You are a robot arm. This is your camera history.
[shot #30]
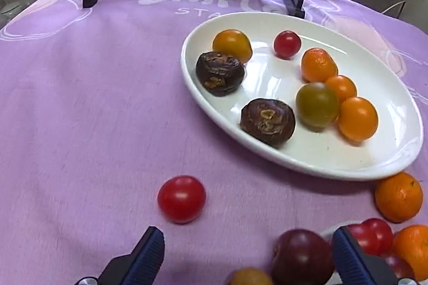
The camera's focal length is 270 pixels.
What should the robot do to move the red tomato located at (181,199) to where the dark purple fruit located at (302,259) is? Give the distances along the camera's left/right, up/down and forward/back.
6.8 cm right, then 3.1 cm down, then 1.6 cm back
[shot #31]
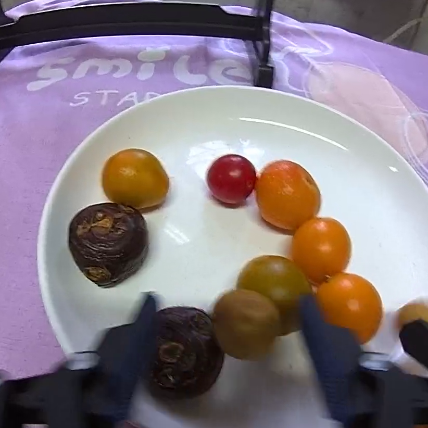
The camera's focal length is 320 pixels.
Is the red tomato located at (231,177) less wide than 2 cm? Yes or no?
no
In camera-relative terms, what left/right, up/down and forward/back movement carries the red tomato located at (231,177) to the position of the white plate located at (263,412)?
1.5 cm right, then 11.6 cm down, then 5.9 cm back
